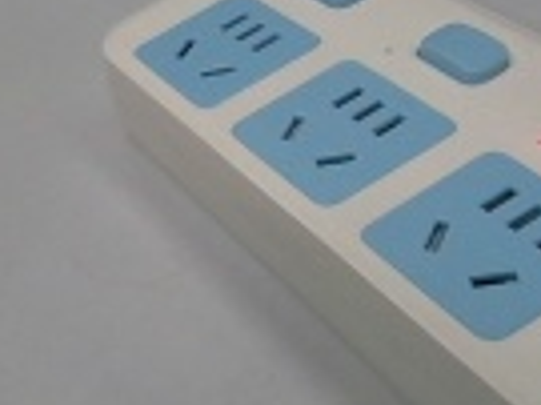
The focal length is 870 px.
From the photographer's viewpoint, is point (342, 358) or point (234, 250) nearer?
point (342, 358)

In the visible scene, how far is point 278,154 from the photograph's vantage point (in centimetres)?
19.4

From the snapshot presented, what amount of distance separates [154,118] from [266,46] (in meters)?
0.031

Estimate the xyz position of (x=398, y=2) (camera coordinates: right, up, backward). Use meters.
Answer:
(0.028, 0.046, -0.225)

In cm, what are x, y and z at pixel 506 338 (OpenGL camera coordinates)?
(3.8, -2.3, -15.8)

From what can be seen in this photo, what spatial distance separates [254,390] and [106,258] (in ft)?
0.180

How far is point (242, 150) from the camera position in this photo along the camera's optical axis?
19.6 cm

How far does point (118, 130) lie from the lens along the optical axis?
0.822ft

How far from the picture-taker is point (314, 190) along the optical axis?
186 mm

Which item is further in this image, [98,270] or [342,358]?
[98,270]

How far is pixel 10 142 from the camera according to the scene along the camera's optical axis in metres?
0.253

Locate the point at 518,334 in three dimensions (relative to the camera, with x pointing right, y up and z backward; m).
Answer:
(0.040, -0.023, -0.158)

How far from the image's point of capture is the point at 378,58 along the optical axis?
0.212 m

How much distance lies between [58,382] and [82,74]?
0.371ft

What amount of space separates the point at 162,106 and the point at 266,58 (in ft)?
0.088

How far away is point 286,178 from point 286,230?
11mm

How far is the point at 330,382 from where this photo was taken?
187 mm

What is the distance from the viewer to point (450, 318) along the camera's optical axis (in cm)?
16.2

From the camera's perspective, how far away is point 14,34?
29.1cm

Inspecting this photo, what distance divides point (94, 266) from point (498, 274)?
0.095m
